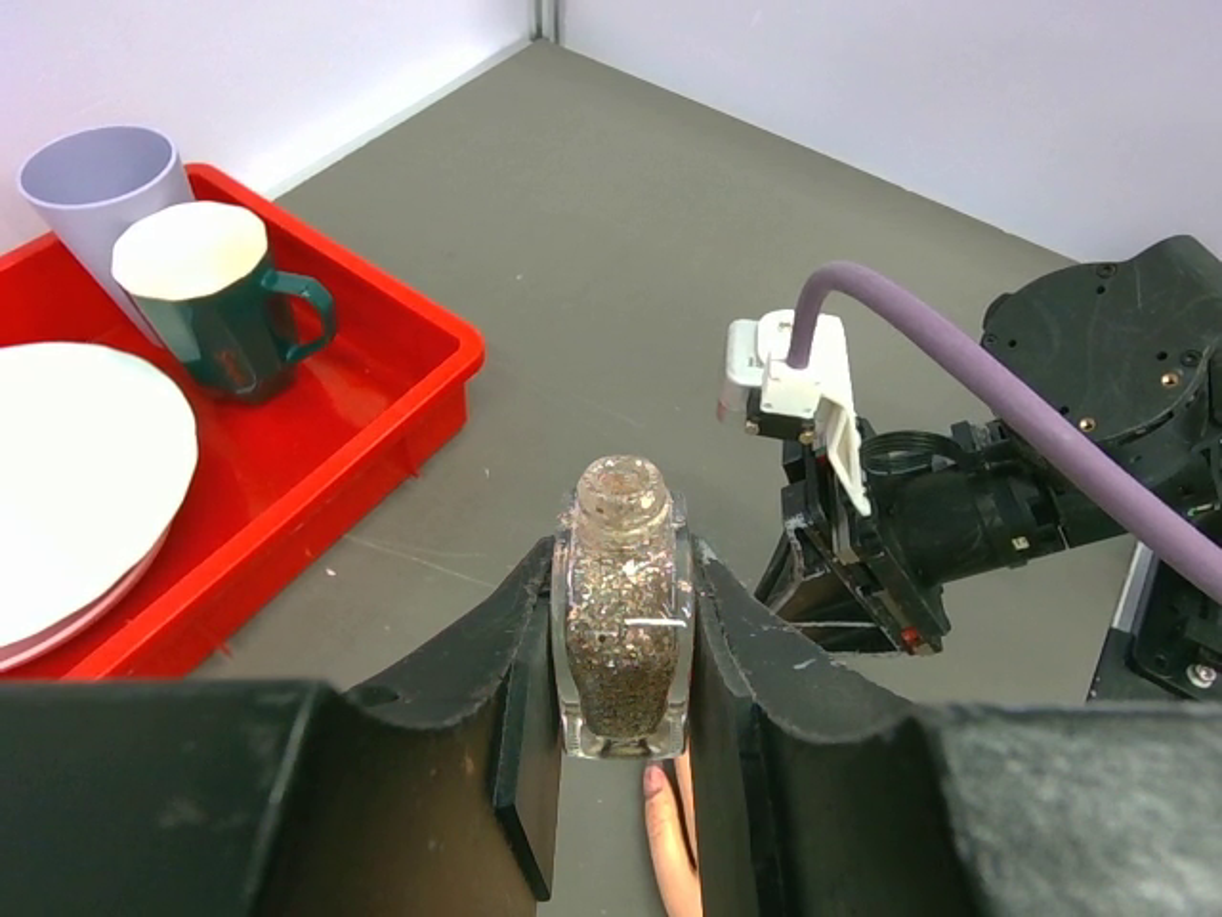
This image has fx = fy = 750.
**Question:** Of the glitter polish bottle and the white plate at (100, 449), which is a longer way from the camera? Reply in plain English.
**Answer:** The white plate sits farther back.

